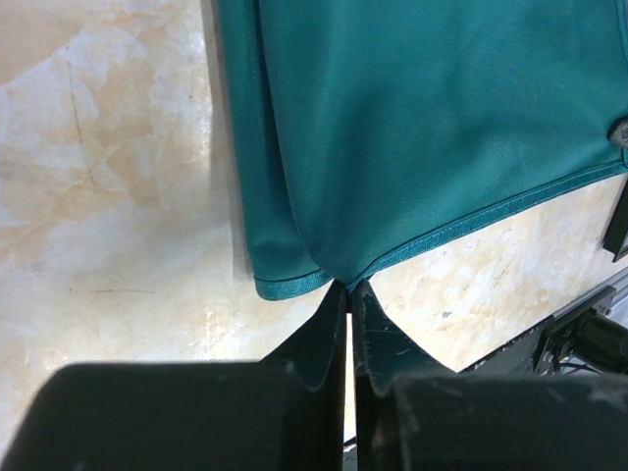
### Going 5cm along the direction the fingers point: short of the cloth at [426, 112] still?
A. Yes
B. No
A

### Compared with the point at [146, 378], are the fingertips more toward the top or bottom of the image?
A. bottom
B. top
B

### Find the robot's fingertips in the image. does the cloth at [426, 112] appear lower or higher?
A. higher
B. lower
A

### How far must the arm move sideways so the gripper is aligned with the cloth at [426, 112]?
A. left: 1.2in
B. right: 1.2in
B

